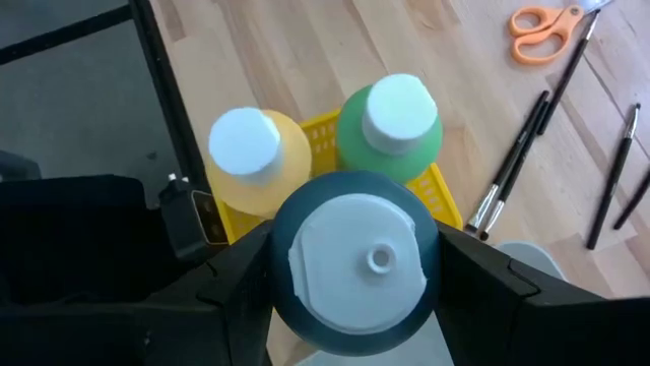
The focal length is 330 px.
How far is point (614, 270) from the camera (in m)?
0.270
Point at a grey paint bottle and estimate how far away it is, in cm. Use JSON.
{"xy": [354, 258], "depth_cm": 7.3}
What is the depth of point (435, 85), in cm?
30.2
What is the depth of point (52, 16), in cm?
119.5
